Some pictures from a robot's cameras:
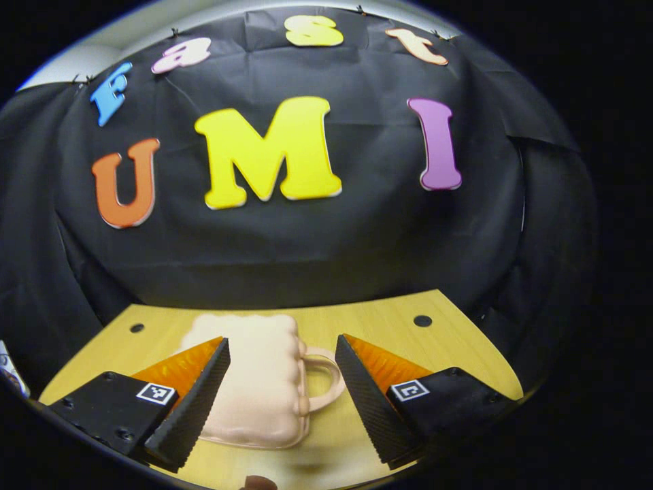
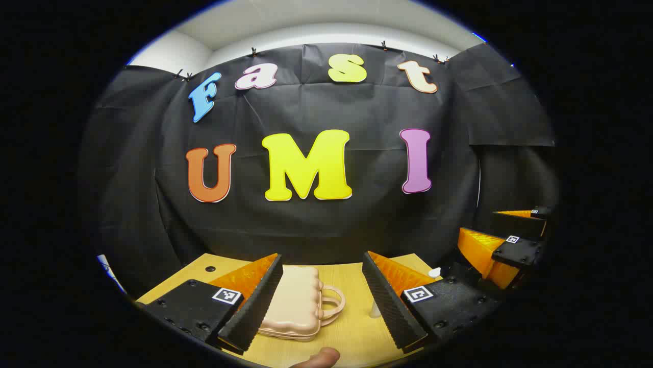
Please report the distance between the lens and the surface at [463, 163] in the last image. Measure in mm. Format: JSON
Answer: {"answer_mm": 554}
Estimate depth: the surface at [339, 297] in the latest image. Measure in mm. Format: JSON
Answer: {"answer_mm": 397}
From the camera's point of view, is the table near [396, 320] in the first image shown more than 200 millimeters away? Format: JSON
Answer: {"answer": true}
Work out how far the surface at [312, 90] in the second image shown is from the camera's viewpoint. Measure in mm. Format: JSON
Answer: {"answer_mm": 570}
